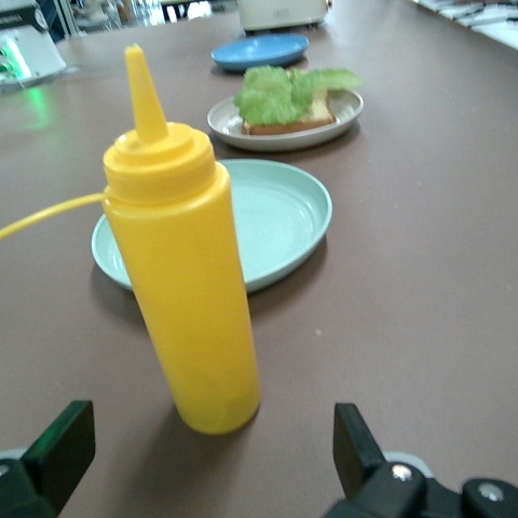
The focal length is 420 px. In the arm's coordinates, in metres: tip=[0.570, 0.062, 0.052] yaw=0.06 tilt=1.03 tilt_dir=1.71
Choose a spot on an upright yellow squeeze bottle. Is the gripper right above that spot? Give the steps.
Upright yellow squeeze bottle: pixel (183, 282)
Going straight down, the gripper lands at: (239, 476)
Error right in the image ≈ -0.003 m
Error up in the image ≈ 0.020 m
Image right, in the arm's axes = (cos(yaw), sin(yaw)) = (cos(0.06), sin(0.06)) = (0.998, 0.060)
Image up, in the arm's axes = (-sin(yaw), cos(yaw)) = (-0.060, 0.998)
Move = error right * image right + error up * image up = -0.003 * (0.998, 0.060) + 0.020 * (-0.060, 0.998) = (-0.004, 0.020) m
New position = tip + move = (0.570, 0.062) + (-0.004, 0.020) = (0.566, 0.082) m
Distance to move = sqrt((-0.004)^2 + 0.020^2) = 0.02040 m
Lined up (within 0.02 m)? 0.02040 >= 0.02, so no
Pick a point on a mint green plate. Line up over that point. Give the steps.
Mint green plate: pixel (281, 216)
Going straight down, the gripper lands at: (239, 476)
Error right in the image ≈ 0.038 m
Error up in the image ≈ 0.217 m
Image right, in the arm's axes = (cos(yaw), sin(yaw)) = (cos(0.06), sin(0.06)) = (0.998, 0.060)
Image up, in the arm's axes = (-sin(yaw), cos(yaw)) = (-0.060, 0.998)
Move = error right * image right + error up * image up = 0.038 * (0.998, 0.060) + 0.217 * (-0.060, 0.998) = (0.025, 0.219) m
New position = tip + move = (0.570, 0.062) + (0.025, 0.219) = (0.595, 0.281) m
Distance to move = sqrt(0.025^2 + 0.219^2) = 0.220 m
Lined up to begin with (within 0.02 m)? 0.220 >= 0.02, so no
